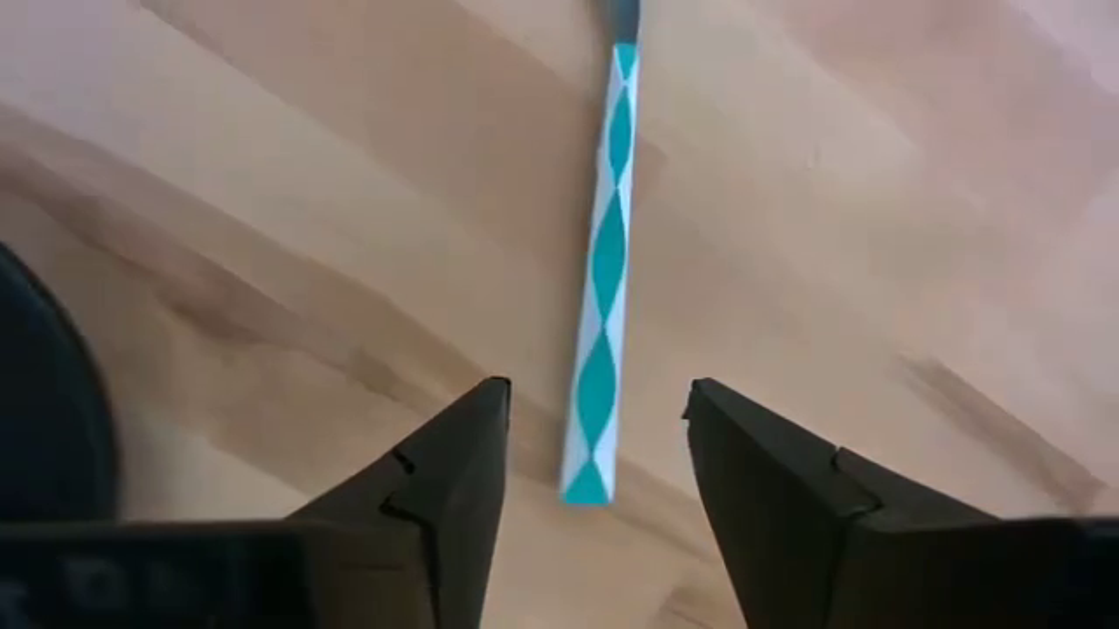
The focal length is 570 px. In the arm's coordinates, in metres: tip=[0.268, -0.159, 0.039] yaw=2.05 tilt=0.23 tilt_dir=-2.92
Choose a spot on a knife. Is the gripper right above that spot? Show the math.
Knife: pixel (602, 278)
Where the gripper would land: (583, 361)
Gap right in the image ≈ 0.004 m
Gap up in the image ≈ 0.023 m
Image right, in the arm's axes = (cos(yaw), sin(yaw)) = (cos(2.05), sin(2.05)) = (-0.461, 0.887)
Image up, in the arm's axes = (-sin(yaw), cos(yaw)) = (-0.887, -0.461)
Move = gap right × image right + gap up × image up = 0.004 × (-0.461, 0.887) + 0.023 × (-0.887, -0.461) = (-0.022, -0.007) m
New position = tip + move = (0.268, -0.159) + (-0.022, -0.007) = (0.246, -0.166) m
Distance to move = √((-0.022)² + (-0.007)²) = 0.023 m
Lined up (within 0.02 m)? 0.023 ≥ 0.02, so no
